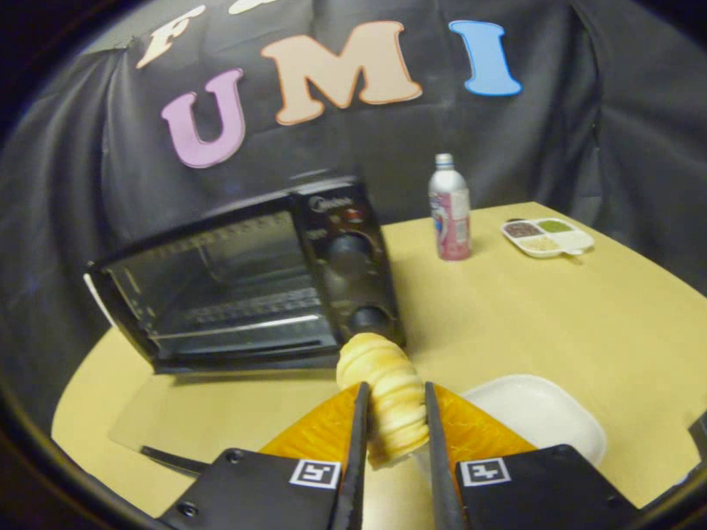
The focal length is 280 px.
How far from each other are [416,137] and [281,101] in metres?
0.35

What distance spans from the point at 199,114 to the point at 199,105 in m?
0.04

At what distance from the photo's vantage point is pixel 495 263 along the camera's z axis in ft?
1.35

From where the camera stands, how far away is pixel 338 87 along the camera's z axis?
0.55 m

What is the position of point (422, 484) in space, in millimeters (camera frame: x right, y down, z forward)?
(44, 196, 151)

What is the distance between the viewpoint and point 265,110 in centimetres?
58.6

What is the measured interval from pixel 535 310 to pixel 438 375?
0.519 feet

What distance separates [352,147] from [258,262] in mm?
388

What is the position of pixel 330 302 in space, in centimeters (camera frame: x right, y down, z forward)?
(-2.0, 3.7, 24.5)

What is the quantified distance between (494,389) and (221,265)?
17.58 inches

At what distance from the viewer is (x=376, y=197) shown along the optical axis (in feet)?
2.29

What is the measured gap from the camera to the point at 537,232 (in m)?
0.45

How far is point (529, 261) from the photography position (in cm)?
39.0

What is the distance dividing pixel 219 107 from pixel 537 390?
2.952 feet

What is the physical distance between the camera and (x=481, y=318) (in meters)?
0.31

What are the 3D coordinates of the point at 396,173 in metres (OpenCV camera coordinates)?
(0.098, -0.258, 0.662)

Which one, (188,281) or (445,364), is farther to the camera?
(188,281)

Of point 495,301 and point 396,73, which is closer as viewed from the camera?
point 495,301

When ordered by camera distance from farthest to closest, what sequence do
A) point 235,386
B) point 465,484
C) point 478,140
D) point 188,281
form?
point 478,140
point 188,281
point 235,386
point 465,484

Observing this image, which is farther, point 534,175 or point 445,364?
point 534,175

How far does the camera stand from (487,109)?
54.6cm

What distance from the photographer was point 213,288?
0.43 m

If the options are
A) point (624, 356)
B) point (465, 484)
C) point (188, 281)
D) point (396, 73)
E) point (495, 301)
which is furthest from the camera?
point (396, 73)
